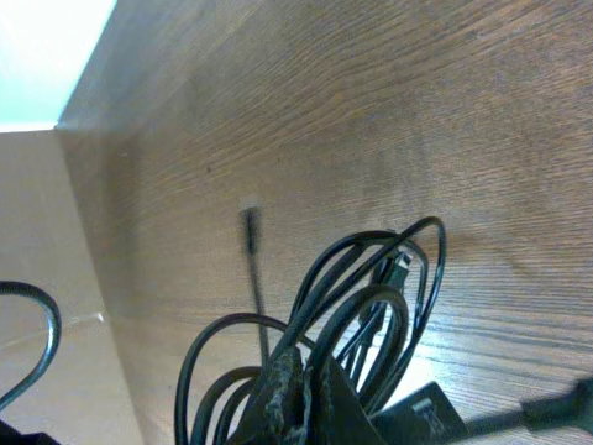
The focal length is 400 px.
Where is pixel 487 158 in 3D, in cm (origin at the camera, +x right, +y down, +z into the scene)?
(9.7, -3.2, 19.9)

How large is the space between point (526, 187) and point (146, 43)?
1.441ft

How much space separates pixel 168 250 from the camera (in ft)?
1.780

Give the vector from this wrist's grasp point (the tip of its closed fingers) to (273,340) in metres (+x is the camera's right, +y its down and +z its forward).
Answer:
(-0.025, 0.080, 0.295)

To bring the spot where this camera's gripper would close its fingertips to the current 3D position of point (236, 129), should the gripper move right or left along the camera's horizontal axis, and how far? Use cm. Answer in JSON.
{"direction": "left", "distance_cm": 5.7}

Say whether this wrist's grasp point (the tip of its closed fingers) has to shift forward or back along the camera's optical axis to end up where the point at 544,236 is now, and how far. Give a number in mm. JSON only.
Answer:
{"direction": "forward", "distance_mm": 91}

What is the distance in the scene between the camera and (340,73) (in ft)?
0.850

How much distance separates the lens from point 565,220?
0.178m

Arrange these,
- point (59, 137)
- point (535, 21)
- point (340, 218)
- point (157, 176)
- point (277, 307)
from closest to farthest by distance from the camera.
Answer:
1. point (535, 21)
2. point (340, 218)
3. point (277, 307)
4. point (157, 176)
5. point (59, 137)

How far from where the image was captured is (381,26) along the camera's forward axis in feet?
0.753

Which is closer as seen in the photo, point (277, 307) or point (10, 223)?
point (277, 307)

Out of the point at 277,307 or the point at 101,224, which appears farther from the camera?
the point at 101,224

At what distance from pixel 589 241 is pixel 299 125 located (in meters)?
0.198

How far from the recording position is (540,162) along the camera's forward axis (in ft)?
0.593

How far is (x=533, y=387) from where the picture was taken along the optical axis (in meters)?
0.205

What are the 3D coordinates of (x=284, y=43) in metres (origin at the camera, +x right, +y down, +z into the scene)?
(-0.008, -0.131, 0.293)

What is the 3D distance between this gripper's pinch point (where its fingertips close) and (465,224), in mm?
153

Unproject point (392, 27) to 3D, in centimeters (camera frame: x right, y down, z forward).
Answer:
(5.4, -11.0, 22.4)

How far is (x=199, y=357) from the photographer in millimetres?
539

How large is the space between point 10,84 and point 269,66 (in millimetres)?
557

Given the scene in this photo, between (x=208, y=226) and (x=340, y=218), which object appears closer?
(x=340, y=218)

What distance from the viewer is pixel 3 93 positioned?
26.38 inches

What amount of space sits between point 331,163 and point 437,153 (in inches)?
3.28

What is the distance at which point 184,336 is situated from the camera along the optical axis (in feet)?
1.851

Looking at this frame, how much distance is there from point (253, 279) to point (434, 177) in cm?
22.4

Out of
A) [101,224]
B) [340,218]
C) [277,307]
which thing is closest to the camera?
[340,218]

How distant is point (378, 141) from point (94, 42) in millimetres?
526
